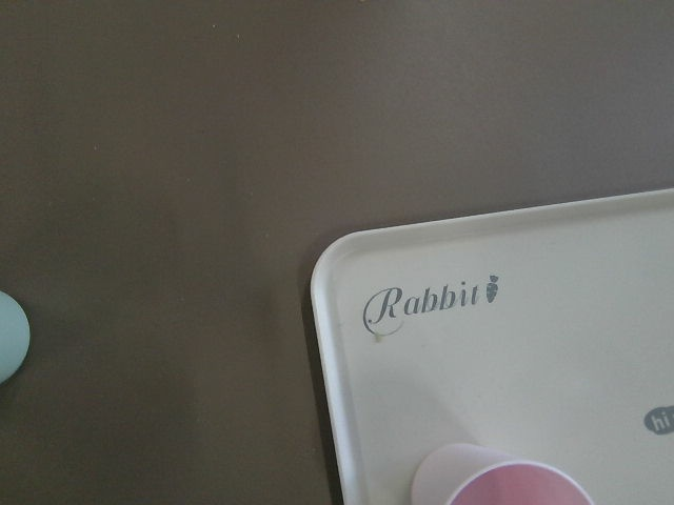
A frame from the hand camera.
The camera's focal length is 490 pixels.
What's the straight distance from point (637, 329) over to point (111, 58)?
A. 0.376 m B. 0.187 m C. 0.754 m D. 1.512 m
A.
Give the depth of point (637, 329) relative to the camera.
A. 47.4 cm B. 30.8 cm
B.
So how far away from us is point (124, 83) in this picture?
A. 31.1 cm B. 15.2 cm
A.
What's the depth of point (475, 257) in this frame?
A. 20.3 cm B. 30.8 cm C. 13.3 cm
B.
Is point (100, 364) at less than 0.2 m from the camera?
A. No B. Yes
A.
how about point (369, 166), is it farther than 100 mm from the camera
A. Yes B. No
A.
